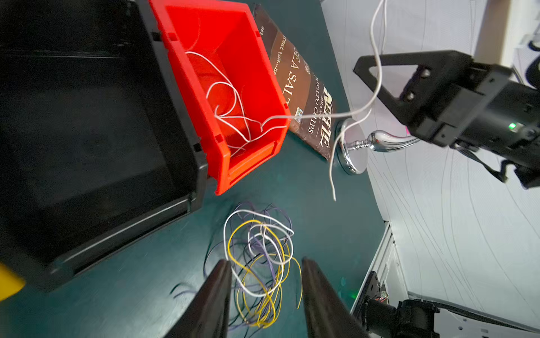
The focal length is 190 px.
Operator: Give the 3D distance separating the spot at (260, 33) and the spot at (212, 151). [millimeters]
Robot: ~238 millimeters
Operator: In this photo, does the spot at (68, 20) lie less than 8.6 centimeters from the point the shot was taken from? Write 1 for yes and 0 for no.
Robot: 0
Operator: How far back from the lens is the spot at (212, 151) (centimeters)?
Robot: 18.5 centimeters or so.
